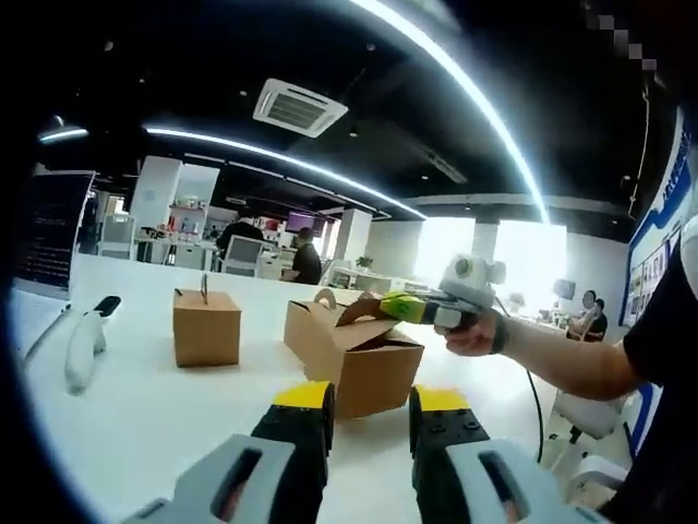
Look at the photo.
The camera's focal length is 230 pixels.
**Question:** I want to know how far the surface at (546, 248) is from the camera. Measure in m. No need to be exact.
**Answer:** Around 3.42 metres.

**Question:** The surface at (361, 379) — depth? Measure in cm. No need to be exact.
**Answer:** Looks like 19 centimetres.

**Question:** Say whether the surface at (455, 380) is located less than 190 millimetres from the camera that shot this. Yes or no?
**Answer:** no

